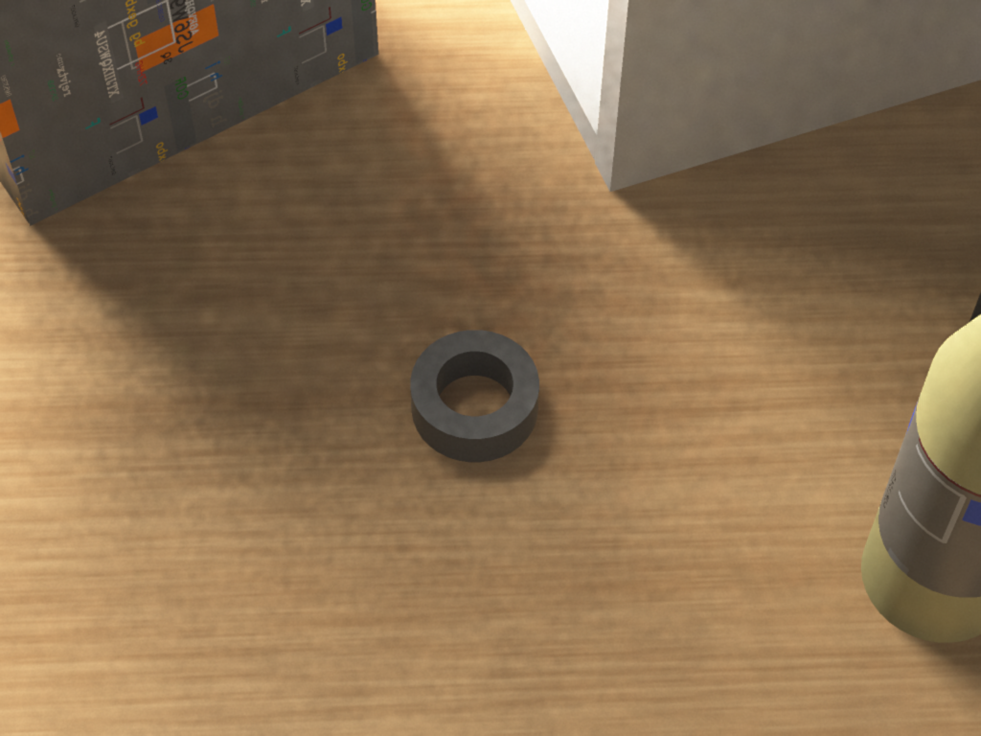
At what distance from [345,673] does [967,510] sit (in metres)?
0.245

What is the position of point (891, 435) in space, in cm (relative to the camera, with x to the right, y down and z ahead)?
(16.8, 2.8, 81.1)

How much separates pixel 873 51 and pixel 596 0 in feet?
0.446

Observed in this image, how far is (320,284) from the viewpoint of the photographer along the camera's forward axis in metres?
0.851

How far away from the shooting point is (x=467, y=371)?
82.2 cm

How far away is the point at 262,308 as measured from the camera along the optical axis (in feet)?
2.769

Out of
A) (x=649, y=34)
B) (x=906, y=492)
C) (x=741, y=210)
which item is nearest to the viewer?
(x=906, y=492)

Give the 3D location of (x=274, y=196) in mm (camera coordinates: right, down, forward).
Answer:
(-98, -77, 877)

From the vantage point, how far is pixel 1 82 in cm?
79.1

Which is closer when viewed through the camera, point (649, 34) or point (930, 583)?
point (930, 583)

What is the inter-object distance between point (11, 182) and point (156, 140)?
6.7 cm

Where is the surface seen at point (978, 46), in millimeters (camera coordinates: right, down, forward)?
(226, -149, 895)

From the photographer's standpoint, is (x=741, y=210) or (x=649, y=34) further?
(x=741, y=210)

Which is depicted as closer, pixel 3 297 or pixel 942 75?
pixel 3 297

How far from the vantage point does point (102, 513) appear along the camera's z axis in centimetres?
78.8

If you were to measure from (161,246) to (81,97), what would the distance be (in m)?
0.077

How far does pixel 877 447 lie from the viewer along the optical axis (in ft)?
2.651

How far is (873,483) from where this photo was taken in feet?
2.620

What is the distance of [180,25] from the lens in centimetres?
82.8

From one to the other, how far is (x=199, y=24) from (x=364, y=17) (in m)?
0.092

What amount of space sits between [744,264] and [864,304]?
5.5cm

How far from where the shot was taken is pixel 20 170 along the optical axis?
0.836 meters

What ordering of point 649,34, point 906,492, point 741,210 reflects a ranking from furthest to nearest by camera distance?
point 741,210 > point 649,34 > point 906,492
